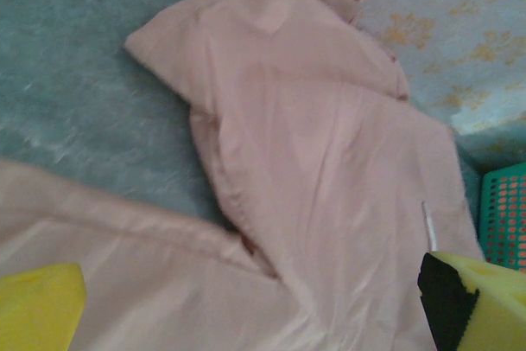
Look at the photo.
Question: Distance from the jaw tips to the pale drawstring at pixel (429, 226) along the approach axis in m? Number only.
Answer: 0.232

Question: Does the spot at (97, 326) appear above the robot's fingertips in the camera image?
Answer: no

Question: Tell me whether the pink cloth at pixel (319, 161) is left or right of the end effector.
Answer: right

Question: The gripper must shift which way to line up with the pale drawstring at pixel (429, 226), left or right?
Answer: right

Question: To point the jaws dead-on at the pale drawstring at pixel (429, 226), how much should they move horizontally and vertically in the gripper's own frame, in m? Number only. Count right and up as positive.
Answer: (0.200, -0.173)

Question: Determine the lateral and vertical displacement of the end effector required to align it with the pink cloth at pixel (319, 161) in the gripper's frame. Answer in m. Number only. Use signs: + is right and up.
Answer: (0.061, -0.072)

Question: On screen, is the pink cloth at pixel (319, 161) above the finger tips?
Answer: yes

